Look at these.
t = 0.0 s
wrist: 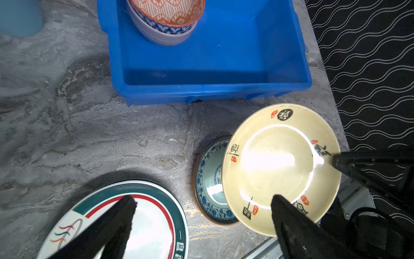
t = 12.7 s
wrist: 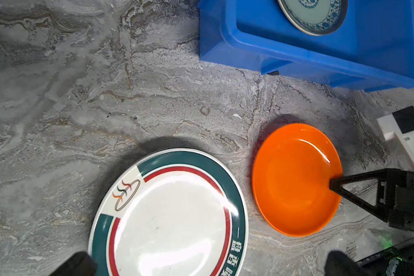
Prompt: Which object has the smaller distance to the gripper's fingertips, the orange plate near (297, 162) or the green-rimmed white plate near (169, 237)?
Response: the green-rimmed white plate

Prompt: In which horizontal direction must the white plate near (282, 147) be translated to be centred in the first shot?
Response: left

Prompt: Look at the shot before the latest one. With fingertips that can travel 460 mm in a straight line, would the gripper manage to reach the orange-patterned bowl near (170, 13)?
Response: yes

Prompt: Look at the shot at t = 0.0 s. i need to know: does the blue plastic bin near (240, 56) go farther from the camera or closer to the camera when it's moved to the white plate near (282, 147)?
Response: closer

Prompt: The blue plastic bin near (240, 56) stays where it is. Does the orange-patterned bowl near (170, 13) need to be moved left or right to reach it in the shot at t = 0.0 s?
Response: right

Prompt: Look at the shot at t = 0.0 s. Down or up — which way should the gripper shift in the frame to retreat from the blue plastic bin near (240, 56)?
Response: down

